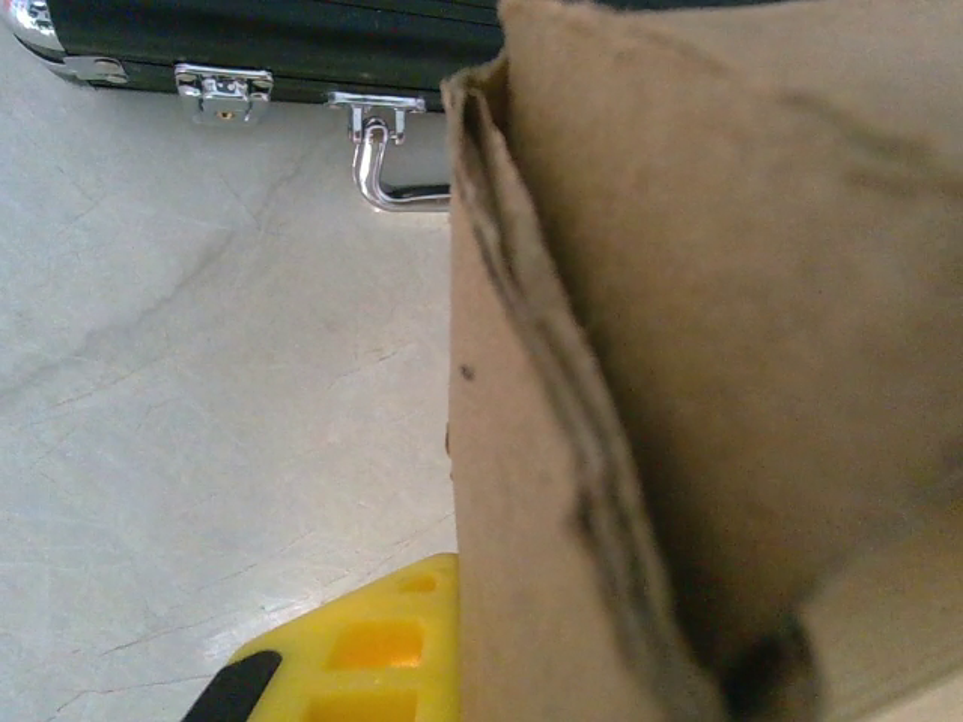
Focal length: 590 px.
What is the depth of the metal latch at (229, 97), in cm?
16.6
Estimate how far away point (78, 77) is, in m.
0.172
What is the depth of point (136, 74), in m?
0.171
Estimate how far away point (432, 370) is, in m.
0.258
